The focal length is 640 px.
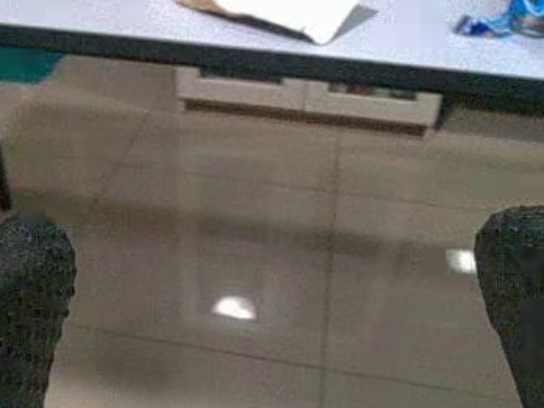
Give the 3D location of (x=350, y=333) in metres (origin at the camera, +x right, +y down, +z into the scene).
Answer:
(0.135, 0.226, 1.127)

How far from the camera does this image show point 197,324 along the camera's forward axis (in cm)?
110.8

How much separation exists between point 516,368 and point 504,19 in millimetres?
469

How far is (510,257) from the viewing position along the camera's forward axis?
9.5cm

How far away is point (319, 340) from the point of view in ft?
3.632

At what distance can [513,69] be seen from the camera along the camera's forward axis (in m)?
0.448

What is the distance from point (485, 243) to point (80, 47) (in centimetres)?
42.0

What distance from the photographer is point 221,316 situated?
1.127m

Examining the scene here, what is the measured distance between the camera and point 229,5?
485 millimetres

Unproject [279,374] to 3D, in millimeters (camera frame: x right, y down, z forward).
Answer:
(9, 276, 1040)

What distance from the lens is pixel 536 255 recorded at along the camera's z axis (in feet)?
0.291

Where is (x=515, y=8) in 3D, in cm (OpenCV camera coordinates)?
(18.5, -15.0, 50.1)

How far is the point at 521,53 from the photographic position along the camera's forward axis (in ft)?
1.555

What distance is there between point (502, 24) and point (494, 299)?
17.84 inches

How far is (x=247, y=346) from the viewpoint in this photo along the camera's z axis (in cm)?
108.1
